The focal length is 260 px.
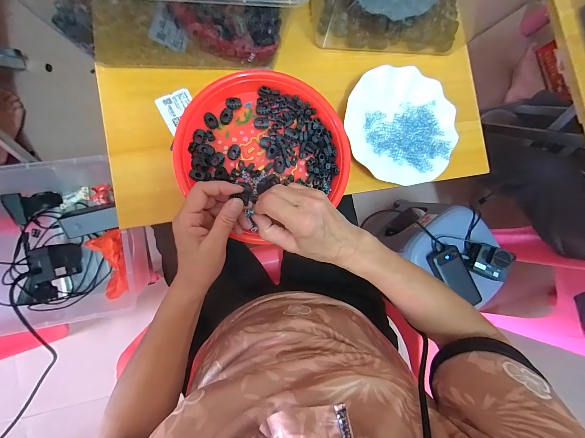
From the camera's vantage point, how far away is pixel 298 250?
0.937 feet

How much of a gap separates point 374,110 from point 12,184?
0.754 metres

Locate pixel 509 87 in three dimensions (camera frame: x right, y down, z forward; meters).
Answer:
(0.880, -0.533, 1.034)

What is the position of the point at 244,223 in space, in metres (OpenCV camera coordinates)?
(-0.056, 0.006, 0.301)

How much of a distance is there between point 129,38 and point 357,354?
0.445 m

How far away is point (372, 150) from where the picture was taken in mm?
404

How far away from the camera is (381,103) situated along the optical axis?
0.414m

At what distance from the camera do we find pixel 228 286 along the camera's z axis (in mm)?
522

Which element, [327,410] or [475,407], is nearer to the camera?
[327,410]

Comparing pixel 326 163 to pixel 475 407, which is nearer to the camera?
pixel 475 407

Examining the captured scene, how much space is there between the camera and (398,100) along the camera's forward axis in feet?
1.369

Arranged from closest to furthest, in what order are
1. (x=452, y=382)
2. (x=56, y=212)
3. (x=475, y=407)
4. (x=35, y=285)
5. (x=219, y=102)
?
(x=475, y=407) → (x=452, y=382) → (x=219, y=102) → (x=35, y=285) → (x=56, y=212)

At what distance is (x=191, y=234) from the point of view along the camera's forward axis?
26.4 centimetres

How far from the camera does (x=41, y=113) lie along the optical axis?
0.827m

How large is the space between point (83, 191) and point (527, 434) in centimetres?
81.0

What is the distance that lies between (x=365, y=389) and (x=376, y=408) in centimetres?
1.7

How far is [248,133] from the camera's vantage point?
380 millimetres

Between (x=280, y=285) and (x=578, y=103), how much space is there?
0.686 metres

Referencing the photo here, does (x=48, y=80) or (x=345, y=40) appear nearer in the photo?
(x=345, y=40)

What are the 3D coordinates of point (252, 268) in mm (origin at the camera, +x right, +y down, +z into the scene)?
(-84, 103, 537)

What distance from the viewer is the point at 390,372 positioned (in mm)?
258

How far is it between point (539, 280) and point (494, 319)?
0.909 feet

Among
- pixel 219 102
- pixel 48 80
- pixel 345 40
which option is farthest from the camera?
pixel 48 80
